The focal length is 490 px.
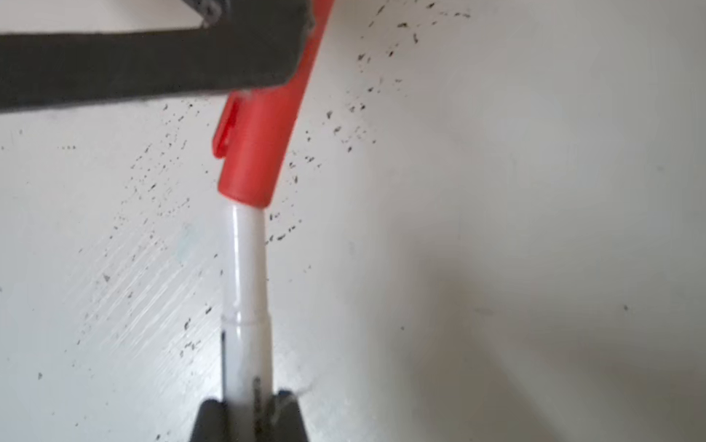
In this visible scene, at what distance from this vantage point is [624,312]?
146mm

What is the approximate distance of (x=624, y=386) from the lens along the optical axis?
0.145m

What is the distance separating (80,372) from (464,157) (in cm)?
14.6

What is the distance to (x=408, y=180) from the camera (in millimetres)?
155

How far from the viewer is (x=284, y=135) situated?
0.306ft

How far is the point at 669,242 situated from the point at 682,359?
1.01 inches

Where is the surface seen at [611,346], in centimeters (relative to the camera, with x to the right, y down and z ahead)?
(6.1, 2.7, 14.6)

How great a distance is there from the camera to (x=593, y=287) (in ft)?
0.483

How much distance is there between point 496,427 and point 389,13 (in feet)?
0.378

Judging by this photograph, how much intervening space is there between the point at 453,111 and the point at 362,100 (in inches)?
1.06

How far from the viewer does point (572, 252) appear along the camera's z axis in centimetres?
14.8

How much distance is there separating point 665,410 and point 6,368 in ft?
0.671

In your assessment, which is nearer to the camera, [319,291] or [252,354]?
[252,354]

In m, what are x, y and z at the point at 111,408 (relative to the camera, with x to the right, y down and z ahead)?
(-0.083, 0.060, 0.162)

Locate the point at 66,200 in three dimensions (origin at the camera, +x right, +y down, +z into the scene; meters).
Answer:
(-0.111, -0.006, 0.173)

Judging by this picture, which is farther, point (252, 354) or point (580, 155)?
point (580, 155)

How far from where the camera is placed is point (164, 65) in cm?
7.0

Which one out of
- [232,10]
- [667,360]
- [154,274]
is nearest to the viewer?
[232,10]

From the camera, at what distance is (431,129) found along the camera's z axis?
0.156 metres

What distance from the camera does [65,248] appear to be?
17.1 centimetres

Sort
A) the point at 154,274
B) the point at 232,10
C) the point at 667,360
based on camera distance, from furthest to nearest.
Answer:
the point at 154,274
the point at 667,360
the point at 232,10

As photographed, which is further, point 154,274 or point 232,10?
point 154,274
